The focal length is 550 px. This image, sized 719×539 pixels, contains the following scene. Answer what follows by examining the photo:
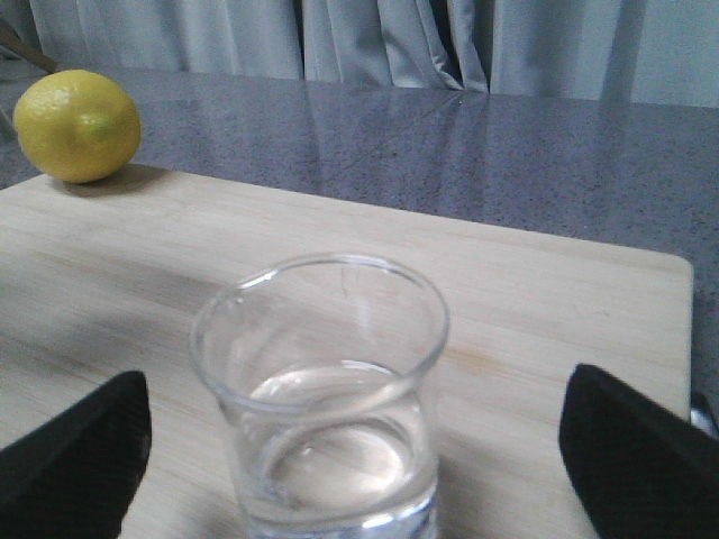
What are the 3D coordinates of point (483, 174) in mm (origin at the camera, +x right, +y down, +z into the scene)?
(82, -57, 375)

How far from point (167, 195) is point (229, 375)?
0.170 metres

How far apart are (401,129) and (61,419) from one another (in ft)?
1.363

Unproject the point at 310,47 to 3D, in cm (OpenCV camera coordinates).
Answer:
(-6.2, -24.7, 65.0)

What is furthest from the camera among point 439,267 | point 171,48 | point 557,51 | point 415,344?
point 171,48

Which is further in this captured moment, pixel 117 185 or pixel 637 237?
pixel 117 185

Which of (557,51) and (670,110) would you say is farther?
(557,51)

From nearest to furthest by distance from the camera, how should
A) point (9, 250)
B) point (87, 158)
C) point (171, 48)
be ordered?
1. point (9, 250)
2. point (87, 158)
3. point (171, 48)

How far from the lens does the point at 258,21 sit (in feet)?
2.186

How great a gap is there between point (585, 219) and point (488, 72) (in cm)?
30.7

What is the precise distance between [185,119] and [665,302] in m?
0.462

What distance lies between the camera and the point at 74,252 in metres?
0.261

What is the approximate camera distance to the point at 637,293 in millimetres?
210

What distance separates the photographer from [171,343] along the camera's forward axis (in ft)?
0.651

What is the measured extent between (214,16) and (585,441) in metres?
0.720

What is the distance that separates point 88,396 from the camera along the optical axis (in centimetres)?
10.0

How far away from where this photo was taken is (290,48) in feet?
2.180

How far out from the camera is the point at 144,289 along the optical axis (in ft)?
0.756

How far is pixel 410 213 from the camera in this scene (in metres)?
0.283

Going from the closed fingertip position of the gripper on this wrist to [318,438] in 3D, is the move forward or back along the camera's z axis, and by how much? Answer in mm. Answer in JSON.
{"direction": "forward", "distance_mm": 38}

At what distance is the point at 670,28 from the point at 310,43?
371 millimetres

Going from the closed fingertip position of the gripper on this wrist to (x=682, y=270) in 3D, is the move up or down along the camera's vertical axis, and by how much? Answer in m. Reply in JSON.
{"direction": "up", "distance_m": 0.027}

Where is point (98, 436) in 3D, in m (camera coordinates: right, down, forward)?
(-0.045, 0.030, 0.093)

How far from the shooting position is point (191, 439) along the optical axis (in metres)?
0.158

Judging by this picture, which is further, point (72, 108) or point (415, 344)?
point (72, 108)

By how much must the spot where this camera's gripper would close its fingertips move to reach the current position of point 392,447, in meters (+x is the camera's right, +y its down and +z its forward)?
(0.007, 0.020, 0.034)

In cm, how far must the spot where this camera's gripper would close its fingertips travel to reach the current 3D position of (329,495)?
3.6
